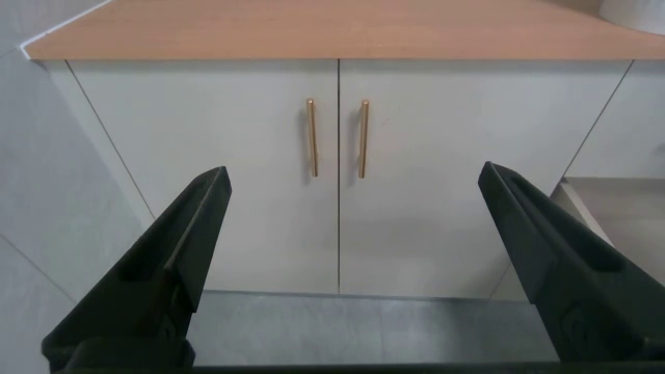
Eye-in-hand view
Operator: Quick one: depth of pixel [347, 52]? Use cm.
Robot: about 46.4 cm
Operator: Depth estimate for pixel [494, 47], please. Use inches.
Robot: about 18.1 in
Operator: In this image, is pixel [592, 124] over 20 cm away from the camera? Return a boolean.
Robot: true
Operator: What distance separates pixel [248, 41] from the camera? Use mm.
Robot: about 488 mm
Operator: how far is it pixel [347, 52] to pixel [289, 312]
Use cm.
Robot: about 85.8 cm
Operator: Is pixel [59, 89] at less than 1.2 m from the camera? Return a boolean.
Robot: true
